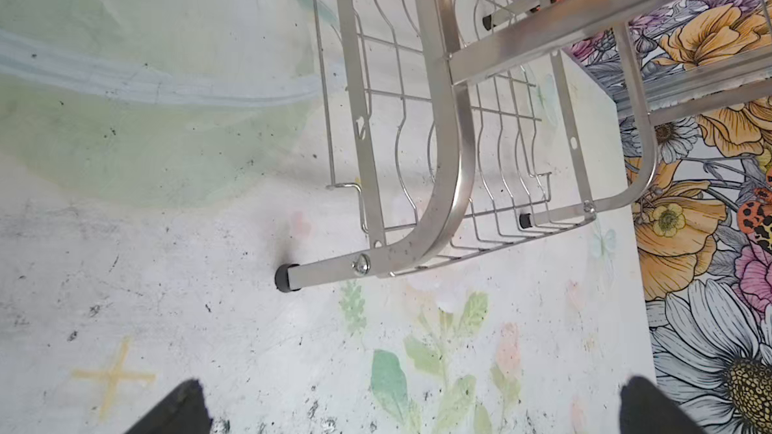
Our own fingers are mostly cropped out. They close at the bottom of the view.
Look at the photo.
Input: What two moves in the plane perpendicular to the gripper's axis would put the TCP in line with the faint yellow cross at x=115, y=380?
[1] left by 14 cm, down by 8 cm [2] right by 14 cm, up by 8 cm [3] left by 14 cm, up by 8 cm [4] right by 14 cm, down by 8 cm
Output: [1]
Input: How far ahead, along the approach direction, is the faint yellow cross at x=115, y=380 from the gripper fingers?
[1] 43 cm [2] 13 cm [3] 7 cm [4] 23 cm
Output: [3]
